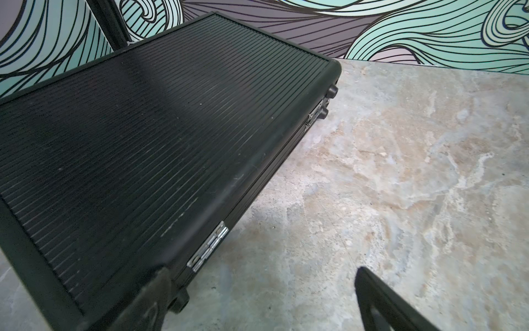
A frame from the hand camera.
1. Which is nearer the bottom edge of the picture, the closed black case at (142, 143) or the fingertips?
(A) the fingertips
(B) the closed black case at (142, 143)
(A) the fingertips
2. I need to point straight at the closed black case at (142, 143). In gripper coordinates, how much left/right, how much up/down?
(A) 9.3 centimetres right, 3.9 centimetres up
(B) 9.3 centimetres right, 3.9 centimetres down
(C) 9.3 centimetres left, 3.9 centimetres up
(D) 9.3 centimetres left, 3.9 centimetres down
(C) 9.3 centimetres left, 3.9 centimetres up
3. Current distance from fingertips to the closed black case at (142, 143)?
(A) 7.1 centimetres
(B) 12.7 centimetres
(B) 12.7 centimetres
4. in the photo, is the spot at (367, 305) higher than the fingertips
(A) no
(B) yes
(A) no
